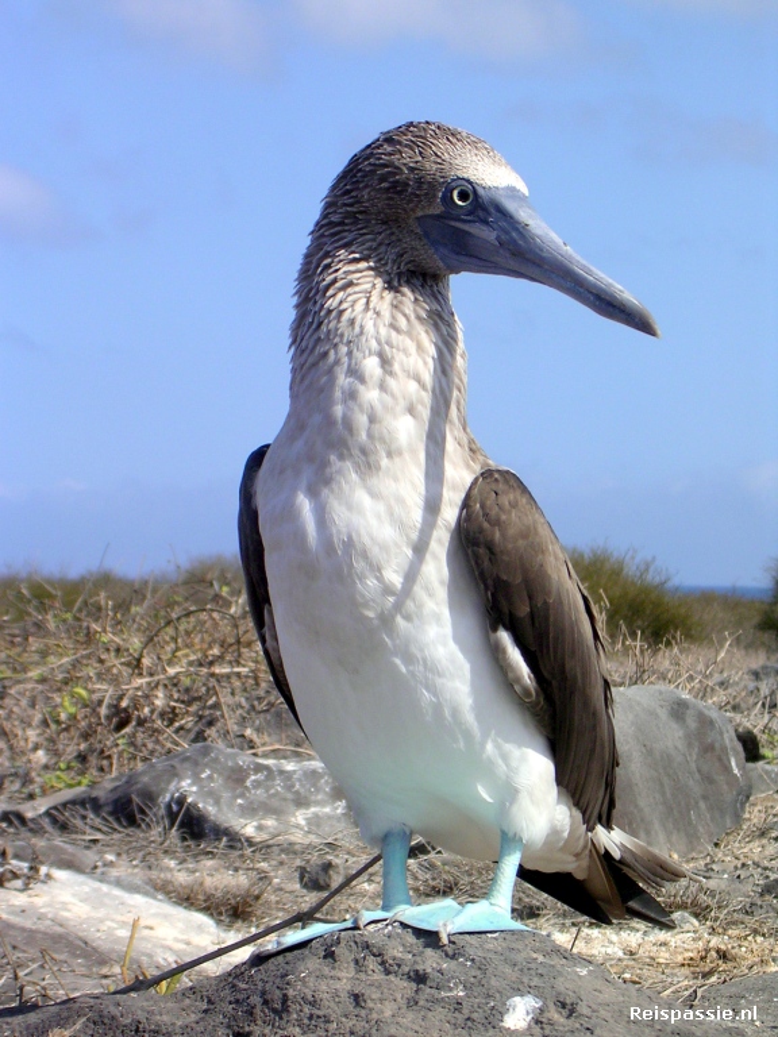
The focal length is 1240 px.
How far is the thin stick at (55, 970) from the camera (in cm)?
371.9
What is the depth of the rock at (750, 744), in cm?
735.9
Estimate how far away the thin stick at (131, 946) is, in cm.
355.8
